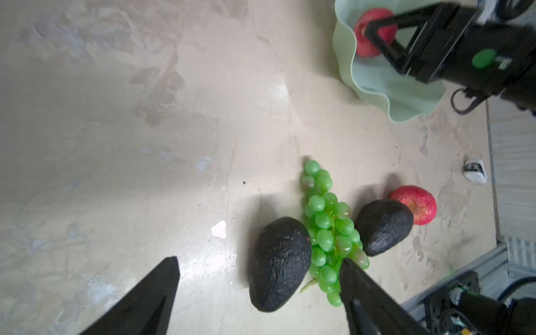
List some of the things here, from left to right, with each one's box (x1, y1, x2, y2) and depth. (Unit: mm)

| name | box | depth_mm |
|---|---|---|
| dark avocado | [249, 217, 312, 312] | 178 |
| green grape bunch | [301, 161, 370, 307] | 218 |
| light green bowl | [333, 0, 445, 123] | 316 |
| dark avocado | [355, 199, 413, 257] | 250 |
| small white plastic object | [463, 158, 487, 185] | 422 |

